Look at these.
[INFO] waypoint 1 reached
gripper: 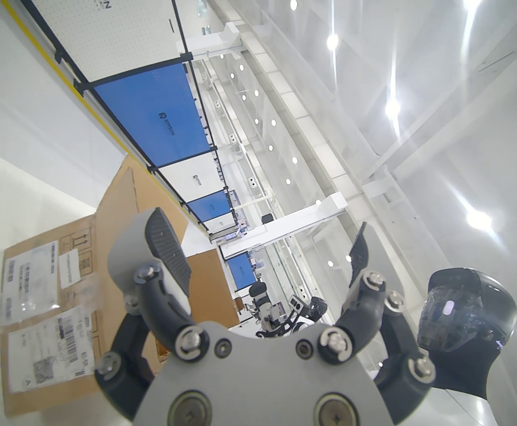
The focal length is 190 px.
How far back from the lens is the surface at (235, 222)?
6.08 m.
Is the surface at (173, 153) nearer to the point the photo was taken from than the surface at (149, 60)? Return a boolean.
False
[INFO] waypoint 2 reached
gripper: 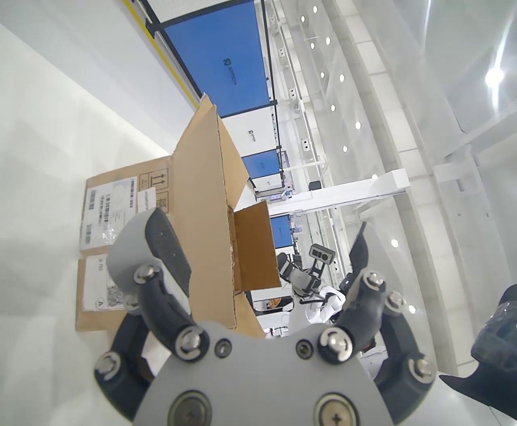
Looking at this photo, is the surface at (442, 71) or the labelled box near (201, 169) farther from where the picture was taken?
The surface at (442, 71).
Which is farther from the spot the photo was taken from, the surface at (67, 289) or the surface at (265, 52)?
The surface at (265, 52).
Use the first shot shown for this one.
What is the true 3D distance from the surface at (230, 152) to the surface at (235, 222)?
2.61 m.
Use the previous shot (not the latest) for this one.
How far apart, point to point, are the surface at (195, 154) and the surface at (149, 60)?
1.43 m.
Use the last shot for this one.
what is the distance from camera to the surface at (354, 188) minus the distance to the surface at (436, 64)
2.19 m.
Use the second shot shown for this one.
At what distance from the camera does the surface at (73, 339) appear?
0.24 m.
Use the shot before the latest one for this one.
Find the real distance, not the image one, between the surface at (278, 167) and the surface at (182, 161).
4.87 m.
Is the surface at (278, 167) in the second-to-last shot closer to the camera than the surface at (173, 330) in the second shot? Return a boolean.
False
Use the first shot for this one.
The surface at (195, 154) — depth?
3.16 m.
